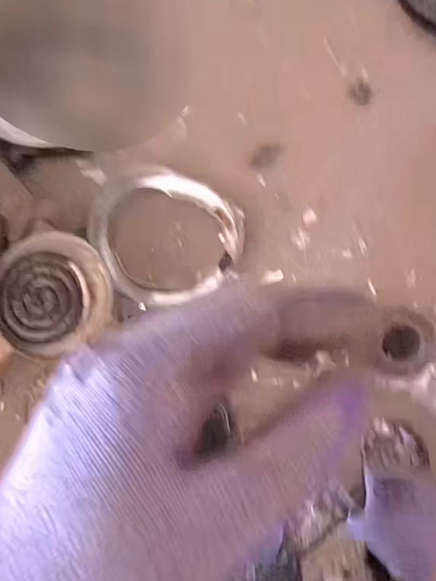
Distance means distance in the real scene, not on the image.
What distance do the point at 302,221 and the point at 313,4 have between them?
0.33m

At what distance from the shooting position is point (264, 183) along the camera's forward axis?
25.12 inches

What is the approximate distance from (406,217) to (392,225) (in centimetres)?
2.4

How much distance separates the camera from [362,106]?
652 millimetres

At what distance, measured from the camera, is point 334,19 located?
65.2 cm

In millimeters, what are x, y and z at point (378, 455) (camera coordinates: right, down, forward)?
(210, 216, 568)

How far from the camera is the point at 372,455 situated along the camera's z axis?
57.0cm

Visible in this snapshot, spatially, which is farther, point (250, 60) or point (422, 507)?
point (250, 60)

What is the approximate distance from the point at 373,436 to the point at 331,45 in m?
0.57

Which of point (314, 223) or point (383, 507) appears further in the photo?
point (314, 223)

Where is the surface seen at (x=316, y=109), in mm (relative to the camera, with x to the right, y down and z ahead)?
(145, -267, 651)

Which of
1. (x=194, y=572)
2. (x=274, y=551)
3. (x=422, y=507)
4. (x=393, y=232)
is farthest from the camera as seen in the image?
(x=393, y=232)

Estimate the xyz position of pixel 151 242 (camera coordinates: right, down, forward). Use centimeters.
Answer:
(-9.7, -6.9, 62.9)

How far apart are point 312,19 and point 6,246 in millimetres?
543

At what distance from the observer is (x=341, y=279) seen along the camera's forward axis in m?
0.61

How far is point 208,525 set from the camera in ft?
0.33

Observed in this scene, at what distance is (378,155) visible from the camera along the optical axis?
65.2cm

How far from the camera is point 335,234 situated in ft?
2.07

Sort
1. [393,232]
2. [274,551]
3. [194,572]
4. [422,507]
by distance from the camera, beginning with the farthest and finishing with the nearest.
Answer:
[393,232]
[274,551]
[422,507]
[194,572]

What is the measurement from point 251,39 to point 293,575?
756 mm

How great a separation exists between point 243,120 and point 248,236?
18.2cm

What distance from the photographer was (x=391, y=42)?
0.64m

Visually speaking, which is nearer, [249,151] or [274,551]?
[274,551]
